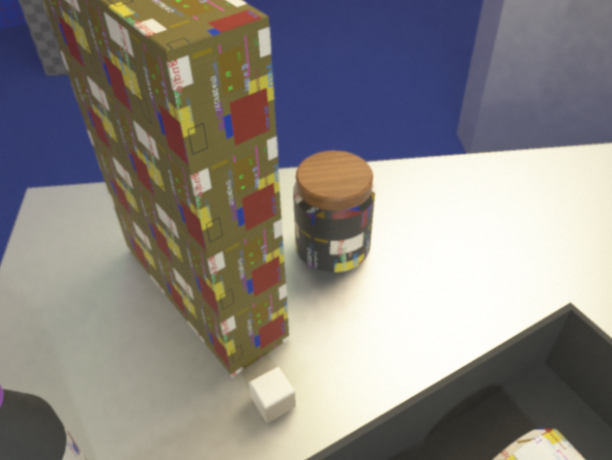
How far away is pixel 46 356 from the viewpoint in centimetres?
49.2

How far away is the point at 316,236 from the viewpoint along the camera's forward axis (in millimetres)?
516

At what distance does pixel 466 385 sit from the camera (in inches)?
15.90

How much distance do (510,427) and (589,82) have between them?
5.185ft

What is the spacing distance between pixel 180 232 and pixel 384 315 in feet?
0.681

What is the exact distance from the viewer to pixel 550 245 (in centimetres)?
57.1

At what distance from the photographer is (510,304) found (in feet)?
1.705

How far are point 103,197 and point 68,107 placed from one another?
5.494 ft

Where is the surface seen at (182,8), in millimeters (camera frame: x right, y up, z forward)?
(-64, 115, 304)

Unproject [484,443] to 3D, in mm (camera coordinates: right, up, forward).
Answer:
(133, -158, 425)

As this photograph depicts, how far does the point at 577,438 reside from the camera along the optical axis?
42.6cm

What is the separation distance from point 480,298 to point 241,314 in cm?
22.7

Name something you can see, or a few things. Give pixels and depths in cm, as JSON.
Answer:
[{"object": "jar", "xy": [334, 210], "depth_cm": 49.3}, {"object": "box", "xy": [179, 132], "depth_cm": 30.8}, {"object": "cube", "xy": [273, 394], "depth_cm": 43.3}, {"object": "bottle", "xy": [15, 455], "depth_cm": 29.6}]

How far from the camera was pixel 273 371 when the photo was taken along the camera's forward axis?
17.60 inches

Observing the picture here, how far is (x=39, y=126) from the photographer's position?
2044mm
